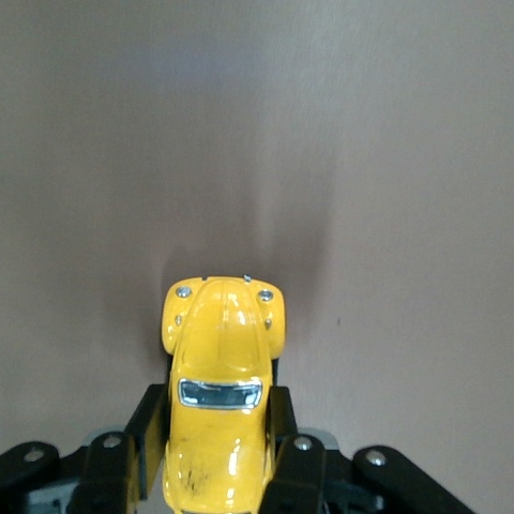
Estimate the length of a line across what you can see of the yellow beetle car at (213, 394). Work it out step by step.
Physical span ≈ 3.4 cm
Edge pixels: (169, 394), (268, 394)
Span in pixels = 268 − 169 = 99 px
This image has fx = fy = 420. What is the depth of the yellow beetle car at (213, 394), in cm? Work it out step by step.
Depth = focal length × physical span / span in pixels = 420 × 3.4 / 99 = 14.4 cm
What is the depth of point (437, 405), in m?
0.181
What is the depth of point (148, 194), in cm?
16.6
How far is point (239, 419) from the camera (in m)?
0.139
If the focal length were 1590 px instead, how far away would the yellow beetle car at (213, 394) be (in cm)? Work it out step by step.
Depth = focal length × physical span / span in pixels = 1590 × 3.4 / 99 = 54.6 cm
